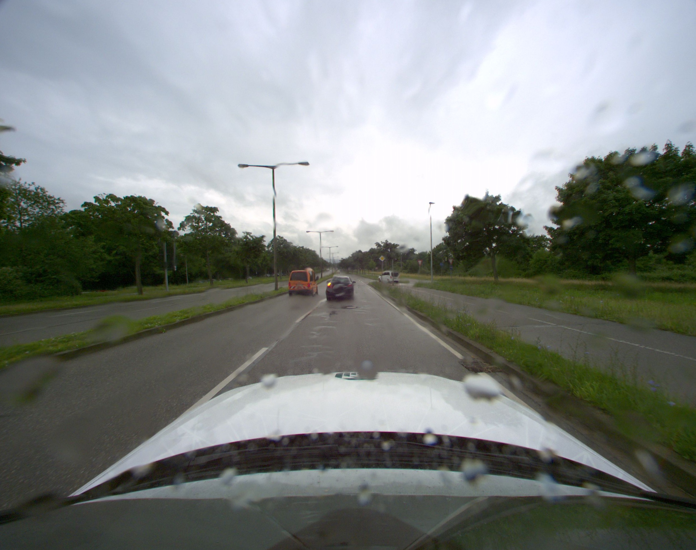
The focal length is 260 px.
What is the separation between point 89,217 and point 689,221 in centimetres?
4490

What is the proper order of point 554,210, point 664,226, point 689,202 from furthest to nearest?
point 554,210 → point 664,226 → point 689,202

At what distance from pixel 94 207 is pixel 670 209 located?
44221 millimetres

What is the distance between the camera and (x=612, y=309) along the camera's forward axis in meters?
7.48

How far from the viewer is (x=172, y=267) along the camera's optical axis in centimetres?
2642

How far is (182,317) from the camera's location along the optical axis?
8.17 m

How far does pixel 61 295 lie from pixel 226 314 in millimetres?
22544

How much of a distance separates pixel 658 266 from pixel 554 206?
1547 inches

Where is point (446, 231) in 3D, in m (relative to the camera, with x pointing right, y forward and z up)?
(11.50, 32.09, 5.10)

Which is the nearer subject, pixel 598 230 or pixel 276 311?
pixel 276 311

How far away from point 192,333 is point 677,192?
31336mm

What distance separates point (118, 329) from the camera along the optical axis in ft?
20.8

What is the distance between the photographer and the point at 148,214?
2106cm

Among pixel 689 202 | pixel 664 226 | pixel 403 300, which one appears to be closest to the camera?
pixel 403 300

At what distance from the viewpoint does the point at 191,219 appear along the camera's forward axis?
33199mm

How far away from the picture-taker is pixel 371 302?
14.0 meters

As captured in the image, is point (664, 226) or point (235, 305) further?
point (664, 226)

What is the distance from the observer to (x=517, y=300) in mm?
10723

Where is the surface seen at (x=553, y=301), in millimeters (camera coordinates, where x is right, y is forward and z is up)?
(7306, 9492, -1028)

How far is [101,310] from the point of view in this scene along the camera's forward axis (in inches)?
564

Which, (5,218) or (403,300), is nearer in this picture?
(403,300)

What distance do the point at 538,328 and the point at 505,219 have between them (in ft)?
90.5

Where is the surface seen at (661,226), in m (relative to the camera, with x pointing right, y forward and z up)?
(23.61, 19.94, 3.52)
